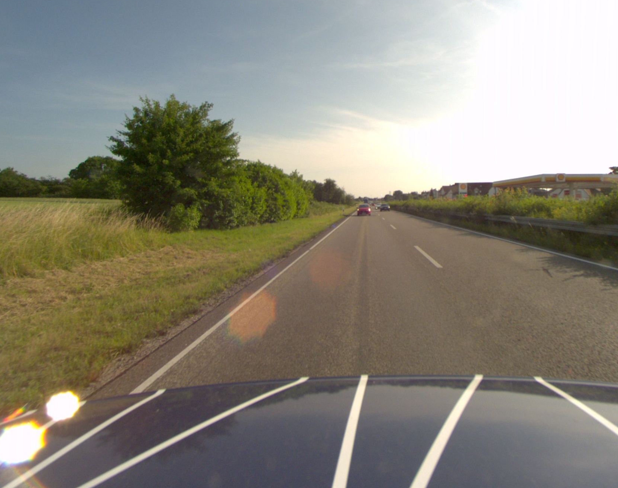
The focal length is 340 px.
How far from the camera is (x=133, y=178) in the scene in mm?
17286

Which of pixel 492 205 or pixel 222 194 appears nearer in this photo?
pixel 222 194

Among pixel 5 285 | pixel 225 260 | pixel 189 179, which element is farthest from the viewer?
pixel 189 179

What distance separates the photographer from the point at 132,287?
8.92 meters

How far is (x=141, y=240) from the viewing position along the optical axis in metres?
12.0

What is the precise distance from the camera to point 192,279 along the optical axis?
353 inches

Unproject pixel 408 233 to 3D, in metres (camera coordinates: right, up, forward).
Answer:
(5.28, 0.55, 17.35)

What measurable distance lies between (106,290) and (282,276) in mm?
3812

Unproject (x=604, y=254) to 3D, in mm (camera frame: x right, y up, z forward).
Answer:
(7447, -314, 7518)

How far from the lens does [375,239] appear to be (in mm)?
14945

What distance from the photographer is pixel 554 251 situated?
9577 millimetres

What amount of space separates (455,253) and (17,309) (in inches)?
398

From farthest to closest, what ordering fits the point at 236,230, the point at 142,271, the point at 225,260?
the point at 236,230 > the point at 225,260 > the point at 142,271

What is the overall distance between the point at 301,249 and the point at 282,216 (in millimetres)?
15128

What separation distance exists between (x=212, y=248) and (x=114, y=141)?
27.8 feet

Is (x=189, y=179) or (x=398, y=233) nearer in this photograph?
(x=398, y=233)

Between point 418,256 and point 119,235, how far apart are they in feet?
28.1

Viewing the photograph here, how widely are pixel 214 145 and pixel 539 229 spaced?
52.0ft

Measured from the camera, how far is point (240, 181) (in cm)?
2202

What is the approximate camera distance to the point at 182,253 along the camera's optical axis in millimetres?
12565

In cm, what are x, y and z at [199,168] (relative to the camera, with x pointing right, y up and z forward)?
(-580, 416, 1925)

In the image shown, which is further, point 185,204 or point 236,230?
point 236,230

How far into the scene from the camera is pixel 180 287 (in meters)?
7.89
